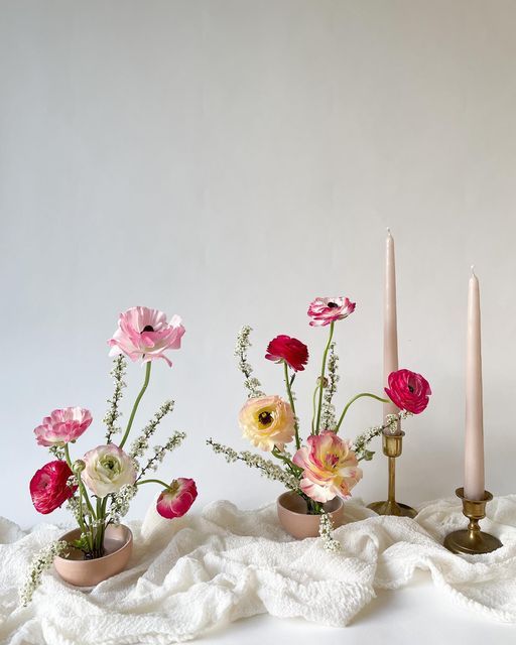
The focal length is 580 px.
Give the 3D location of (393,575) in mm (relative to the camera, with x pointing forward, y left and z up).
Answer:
(687, -161, -300)

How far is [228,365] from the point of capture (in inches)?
38.9

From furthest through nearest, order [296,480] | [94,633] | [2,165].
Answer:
[2,165] > [296,480] > [94,633]

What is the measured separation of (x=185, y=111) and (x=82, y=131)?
171 mm

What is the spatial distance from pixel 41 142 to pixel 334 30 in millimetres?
518

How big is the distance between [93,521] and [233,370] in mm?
378

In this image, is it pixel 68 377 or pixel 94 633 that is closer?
pixel 94 633

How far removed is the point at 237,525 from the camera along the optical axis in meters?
0.82

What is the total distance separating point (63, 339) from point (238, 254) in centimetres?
32

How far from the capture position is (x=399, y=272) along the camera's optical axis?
1.01 metres

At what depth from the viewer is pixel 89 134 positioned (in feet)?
3.07

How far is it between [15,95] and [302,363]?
0.63 m

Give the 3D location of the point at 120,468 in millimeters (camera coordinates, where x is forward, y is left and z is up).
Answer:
(633, 150, -159)

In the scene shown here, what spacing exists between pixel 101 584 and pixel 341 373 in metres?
0.52

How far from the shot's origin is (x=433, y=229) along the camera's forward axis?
1.01 metres

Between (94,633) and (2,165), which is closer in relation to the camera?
(94,633)

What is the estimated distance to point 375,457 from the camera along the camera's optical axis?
99 centimetres

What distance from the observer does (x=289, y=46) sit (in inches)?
38.2

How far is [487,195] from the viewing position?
1.01 m

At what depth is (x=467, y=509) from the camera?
75cm

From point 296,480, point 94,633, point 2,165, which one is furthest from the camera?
point 2,165

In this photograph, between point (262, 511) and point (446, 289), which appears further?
point (446, 289)

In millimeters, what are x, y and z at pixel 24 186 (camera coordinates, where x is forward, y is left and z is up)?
(923, 372, 216)
